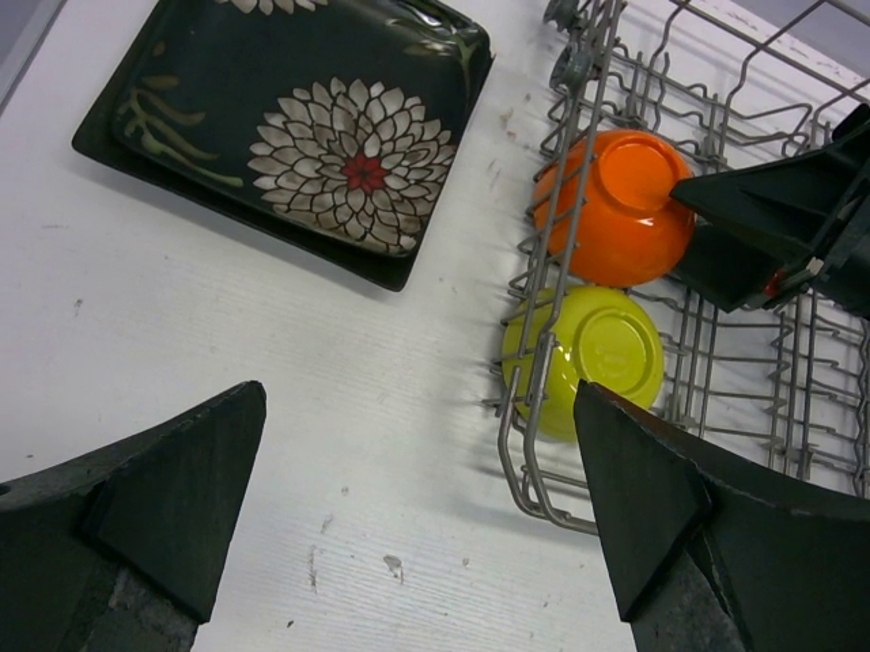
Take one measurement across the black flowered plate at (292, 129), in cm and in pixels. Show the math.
True size ~ 20.3 cm
Opposite edges: (143, 26), (453, 162)
Size in pixels = sqrt((453 - 143)**2 + (162 - 26)**2) = 339 px
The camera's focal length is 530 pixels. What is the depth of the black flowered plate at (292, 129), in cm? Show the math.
Depth = focal length * true size / size in pixels = 530 * 20.3 / 339 = 31.7 cm
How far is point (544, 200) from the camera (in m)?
0.374
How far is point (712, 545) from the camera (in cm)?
7.3
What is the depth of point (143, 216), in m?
0.323
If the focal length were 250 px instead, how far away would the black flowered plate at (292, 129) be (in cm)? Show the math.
Depth = focal length * true size / size in pixels = 250 * 20.3 / 339 = 15.0 cm
